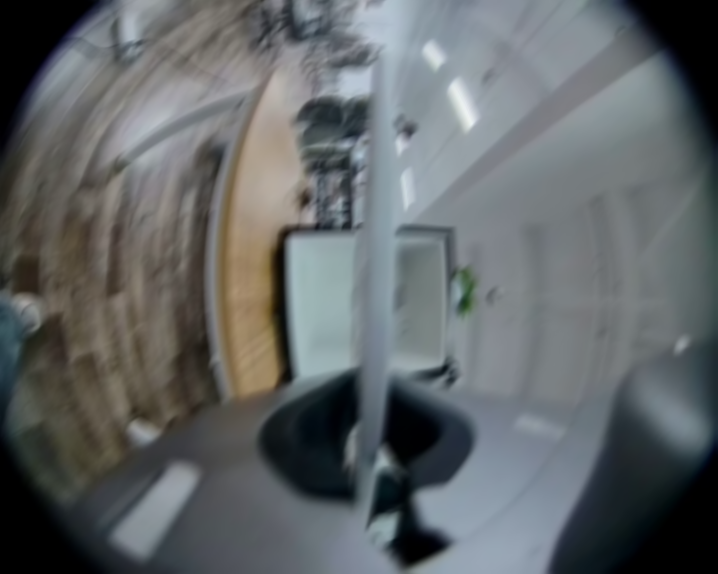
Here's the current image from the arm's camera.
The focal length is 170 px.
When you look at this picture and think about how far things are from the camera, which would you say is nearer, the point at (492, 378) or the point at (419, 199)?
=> The point at (492, 378).
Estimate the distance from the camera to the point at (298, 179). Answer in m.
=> Around 0.60m.
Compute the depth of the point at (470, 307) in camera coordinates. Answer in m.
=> Around 0.53m.
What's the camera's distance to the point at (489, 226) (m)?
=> Around 2.14m.
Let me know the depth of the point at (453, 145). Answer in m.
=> Around 2.29m.
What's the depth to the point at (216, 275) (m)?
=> Around 0.22m.
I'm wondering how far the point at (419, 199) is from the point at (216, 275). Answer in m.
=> Around 4.48m.
